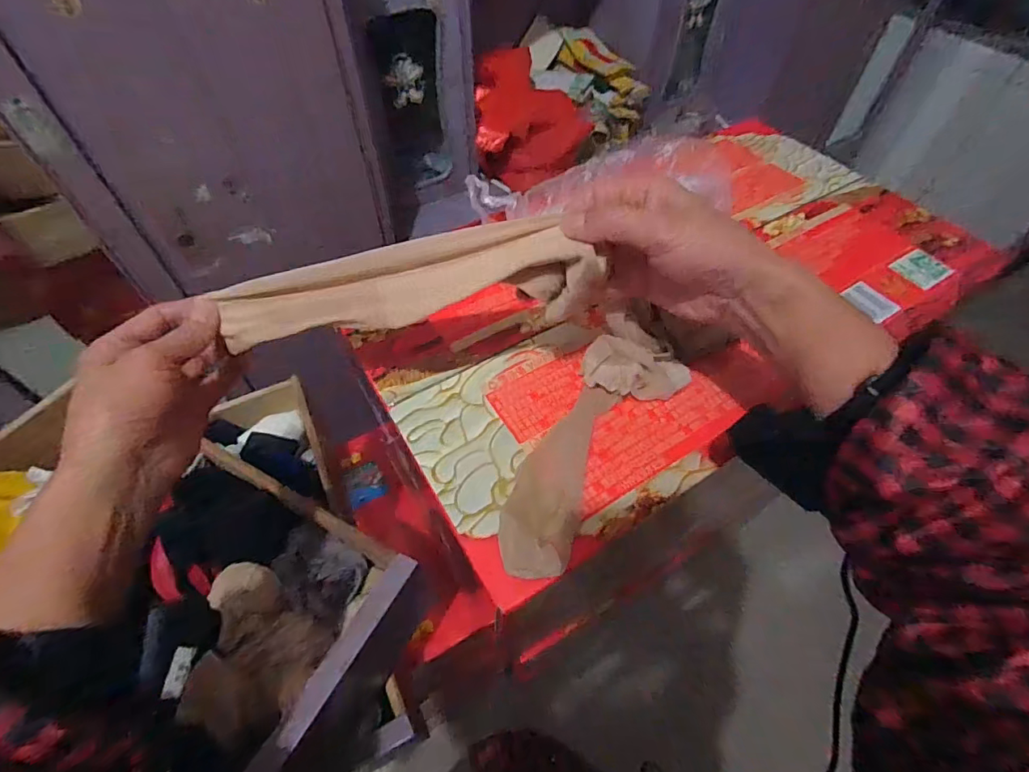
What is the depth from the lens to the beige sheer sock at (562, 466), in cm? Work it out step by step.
Opposite edges: (648, 348), (504, 567)
Physical size across the view ~ 18.5 cm
Size in pixels = sqrt((648 - 504)**2 + (567 - 348)**2) = 262 px
Focal length ~ 490 px
Distance = focal length * physical size / size in pixels = 490 * 18.5 / 262 = 34.6 cm
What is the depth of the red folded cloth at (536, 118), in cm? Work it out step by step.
Opposite edges: (524, 47), (524, 190)
Physical size across the view ~ 34.9 cm
Size in pixels = 190 - 47 = 143 px
Distance = focal length * physical size / size in pixels = 490 * 34.9 / 143 = 119.6 cm
